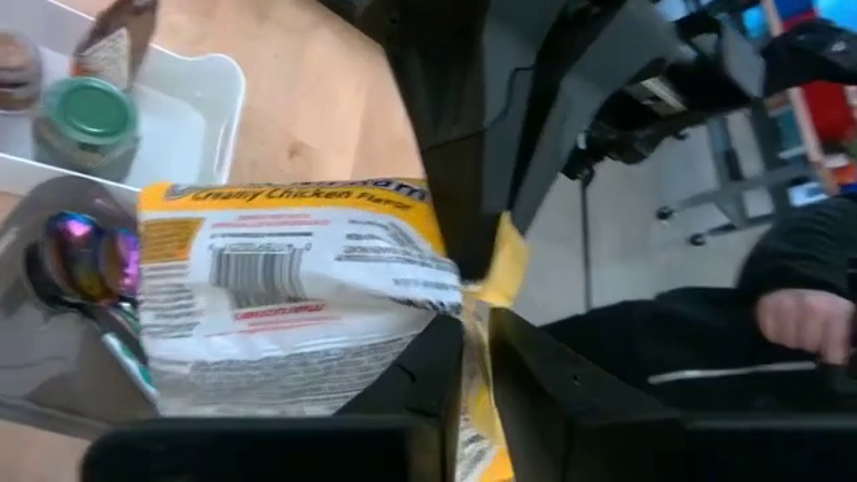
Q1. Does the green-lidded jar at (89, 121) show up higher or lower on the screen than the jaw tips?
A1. Higher

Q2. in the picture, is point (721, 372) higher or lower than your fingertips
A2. Lower

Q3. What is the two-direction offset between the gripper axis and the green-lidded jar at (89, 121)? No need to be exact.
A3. Left 217 mm, then up 38 mm

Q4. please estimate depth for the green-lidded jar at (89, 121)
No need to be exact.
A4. Approximately 258 mm

